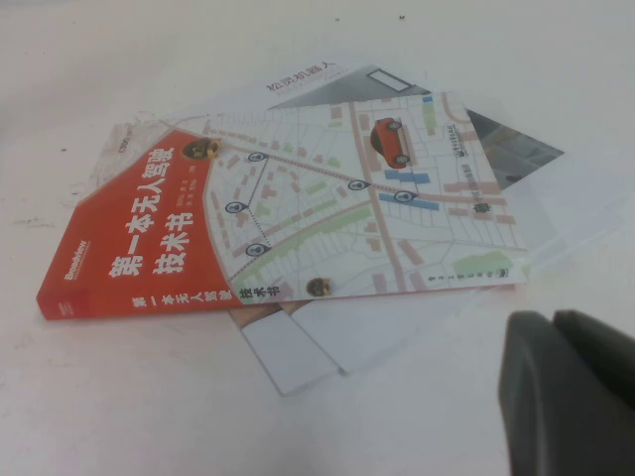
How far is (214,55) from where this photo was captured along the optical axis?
0.574 metres

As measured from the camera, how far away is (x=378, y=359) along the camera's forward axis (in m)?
0.279

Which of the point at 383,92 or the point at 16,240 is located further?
the point at 383,92

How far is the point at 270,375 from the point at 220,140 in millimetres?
186

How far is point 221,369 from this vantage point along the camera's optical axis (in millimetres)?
285

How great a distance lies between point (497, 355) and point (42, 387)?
0.214 m

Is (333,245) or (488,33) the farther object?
(488,33)

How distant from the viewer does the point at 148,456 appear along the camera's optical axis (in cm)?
25.4

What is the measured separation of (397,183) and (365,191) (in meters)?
0.020

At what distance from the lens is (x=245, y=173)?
14.63 inches

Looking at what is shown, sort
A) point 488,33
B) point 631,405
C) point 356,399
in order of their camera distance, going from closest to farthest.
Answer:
point 631,405, point 356,399, point 488,33

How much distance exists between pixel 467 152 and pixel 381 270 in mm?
112

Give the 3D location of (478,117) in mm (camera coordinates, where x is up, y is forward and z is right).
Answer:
(92, 434, 122)

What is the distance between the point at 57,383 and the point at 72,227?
0.096 meters

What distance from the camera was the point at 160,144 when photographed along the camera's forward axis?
0.405m

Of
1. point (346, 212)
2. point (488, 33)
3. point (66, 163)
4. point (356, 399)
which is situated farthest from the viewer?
point (488, 33)

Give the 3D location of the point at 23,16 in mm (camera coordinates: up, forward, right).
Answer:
(274, 722, -342)

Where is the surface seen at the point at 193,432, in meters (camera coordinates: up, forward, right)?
(-0.081, 0.260, -0.050)

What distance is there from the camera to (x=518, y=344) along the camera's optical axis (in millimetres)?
106

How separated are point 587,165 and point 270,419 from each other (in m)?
0.256

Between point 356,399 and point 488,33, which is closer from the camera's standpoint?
point 356,399

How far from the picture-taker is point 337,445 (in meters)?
0.248

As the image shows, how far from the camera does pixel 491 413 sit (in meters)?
0.253
